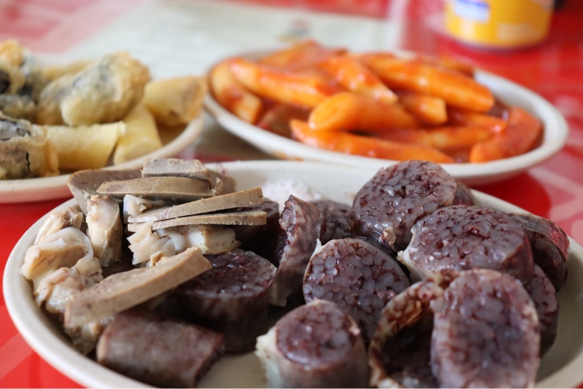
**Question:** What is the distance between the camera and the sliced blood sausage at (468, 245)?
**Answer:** Depth: 346 millimeters.

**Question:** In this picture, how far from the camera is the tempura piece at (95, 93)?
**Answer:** Looks like 481 millimeters.

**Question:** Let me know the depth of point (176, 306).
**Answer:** It's roughly 359 millimeters from the lens.

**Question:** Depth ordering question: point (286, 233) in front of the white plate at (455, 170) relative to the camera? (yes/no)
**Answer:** yes

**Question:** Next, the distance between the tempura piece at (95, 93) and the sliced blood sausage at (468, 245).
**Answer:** roughly 243 millimeters

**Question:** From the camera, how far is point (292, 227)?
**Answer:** About 375 millimeters from the camera.

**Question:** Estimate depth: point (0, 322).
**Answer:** 380 millimeters, roughly.

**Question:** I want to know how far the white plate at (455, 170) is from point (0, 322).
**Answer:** roughly 251 millimeters

